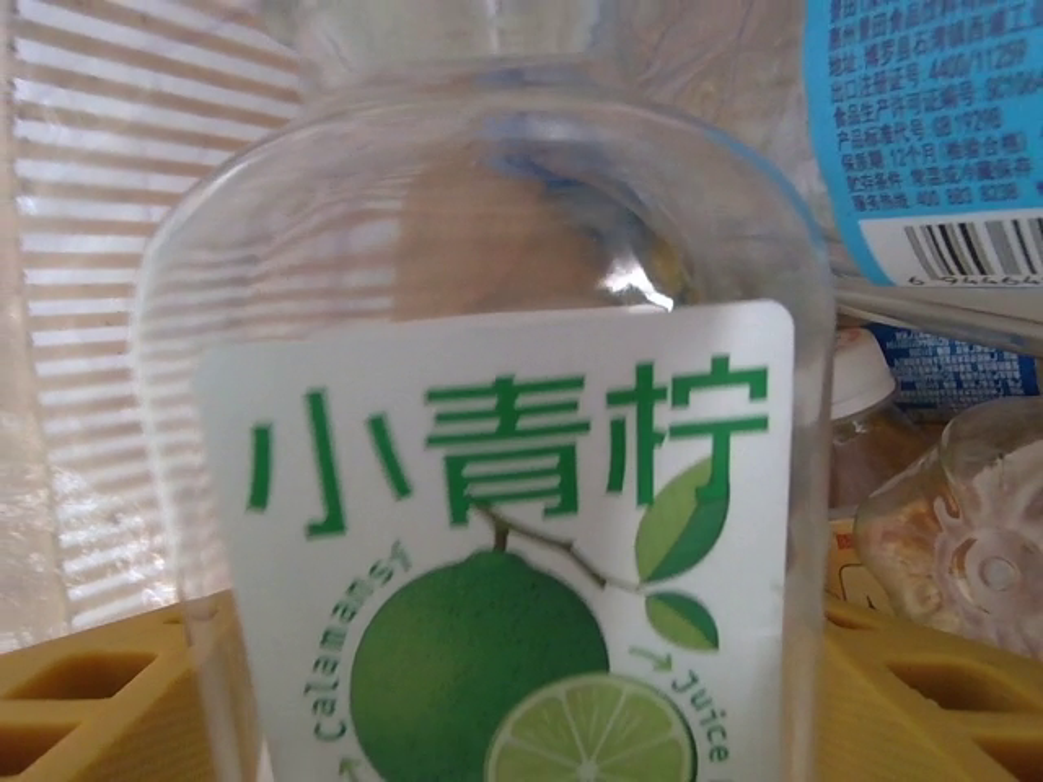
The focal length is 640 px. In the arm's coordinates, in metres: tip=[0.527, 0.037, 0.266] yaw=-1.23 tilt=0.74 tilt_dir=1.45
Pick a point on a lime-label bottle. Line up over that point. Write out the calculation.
Lime-label bottle: at (489, 538)
Going straight down, the gripper lands at: (522, 618)
Error right in the picture ≈ 0.017 m, ignoring height (the point only appears left of the landing spot because of the viewpoint)
Error up in the picture ≈ 0.024 m
Picture right, in the arm's axes = (cos(yaw), sin(yaw)) = (cos(-1.23), sin(-1.23)) = (0.334, -0.942)
Picture up, in the arm's axes = (-sin(yaw), cos(yaw)) = (0.942, 0.334)
Move = error right × picture right + error up × picture up = 0.017 × (0.334, -0.942) + 0.024 × (0.942, 0.334) = (0.028, -0.008) m
Target = tip + move = (0.527, 0.037) + (0.028, -0.008) = (0.555, 0.029) m
Distance to move = √(0.028² + (-0.008)²) = 0.029 m
Already lined up (within 0.02 m)? 0.029 ≥ 0.02, so no
